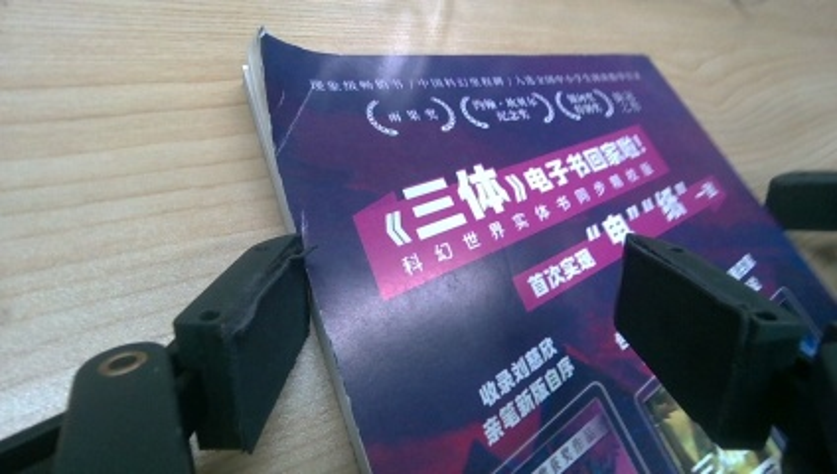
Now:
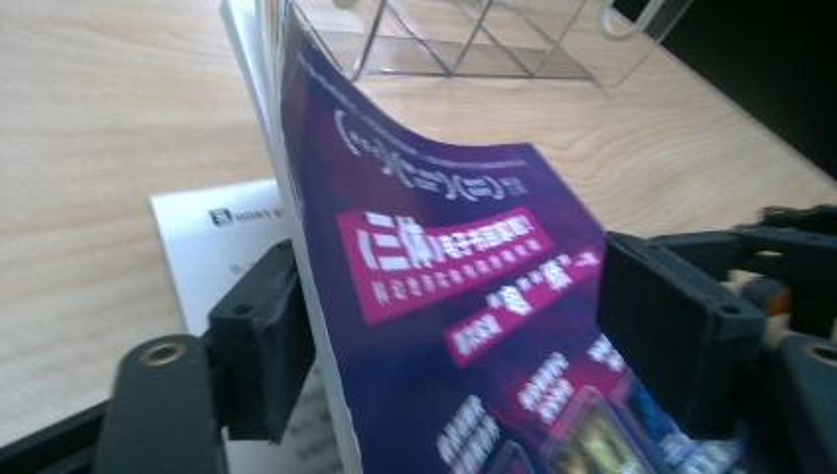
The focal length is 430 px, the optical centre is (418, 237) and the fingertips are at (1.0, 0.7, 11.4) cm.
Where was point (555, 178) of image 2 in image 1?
[674, 98]
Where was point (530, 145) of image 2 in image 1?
[647, 58]
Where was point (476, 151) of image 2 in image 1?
[586, 61]
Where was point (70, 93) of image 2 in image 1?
out of view
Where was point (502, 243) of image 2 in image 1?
[608, 167]
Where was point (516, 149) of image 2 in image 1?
[631, 61]
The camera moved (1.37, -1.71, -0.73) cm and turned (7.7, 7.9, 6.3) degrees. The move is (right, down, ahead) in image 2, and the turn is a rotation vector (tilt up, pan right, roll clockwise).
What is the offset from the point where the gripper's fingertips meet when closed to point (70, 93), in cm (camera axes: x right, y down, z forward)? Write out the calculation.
Same point in image 1: out of view, so can't triangulate
Depth by eye: about 15.6 cm
Right of the camera: about -12.8 cm
Down from the camera: about -5.3 cm
Offset = (right, down, depth) - fingertips = (-12.8, -5.3, 15.6) - (1.0, 0.7, 11.4) = (-13.8, -6.0, 4.2) cm
Between the fingers? no
